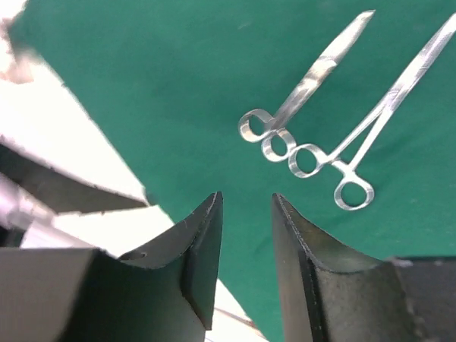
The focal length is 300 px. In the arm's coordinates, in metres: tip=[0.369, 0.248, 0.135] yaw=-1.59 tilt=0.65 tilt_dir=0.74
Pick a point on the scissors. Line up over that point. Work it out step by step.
Scissors: at (413, 72)
Spot straight below the gripper: (315, 133)
Gap right in the picture ≈ 0.063 m
Gap up in the picture ≈ 0.053 m
Picture right, in the arm's axes = (cos(yaw), sin(yaw)) = (cos(-1.59), sin(-1.59)) = (-0.019, -1.000)
Picture up, in the arm's axes = (-sin(yaw), cos(yaw)) = (1.000, -0.019)
Move = gap right × picture right + gap up × picture up = 0.063 × (-0.019, -1.000) + 0.053 × (1.000, -0.019) = (0.052, -0.064) m
New position = tip + move = (0.369, 0.248) + (0.052, -0.064) = (0.421, 0.184) m
Length of the move = √(0.052² + (-0.064)²) = 0.082 m
Lined up to begin with (within 0.02 m)? 0.082 ≥ 0.02, so no
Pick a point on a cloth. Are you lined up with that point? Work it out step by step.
Cloth: at (165, 58)
Spot straight below the gripper: (315, 133)
Gap right in the picture ≈ -0.152 m
Gap up in the picture ≈ 0.053 m
Picture right, in the arm's axes = (cos(yaw), sin(yaw)) = (cos(-1.59), sin(-1.59)) = (-0.019, -1.000)
Picture up, in the arm's axes = (-sin(yaw), cos(yaw)) = (1.000, -0.019)
Move = gap right × picture right + gap up × picture up = -0.152 × (-0.019, -1.000) + 0.053 × (1.000, -0.019) = (0.056, 0.151) m
New position = tip + move = (0.369, 0.248) + (0.056, 0.151) = (0.425, 0.399) m
Length of the move = √(0.056² + 0.151²) = 0.161 m
Lined up (within 0.02 m)? 0.161 ≥ 0.02, so no
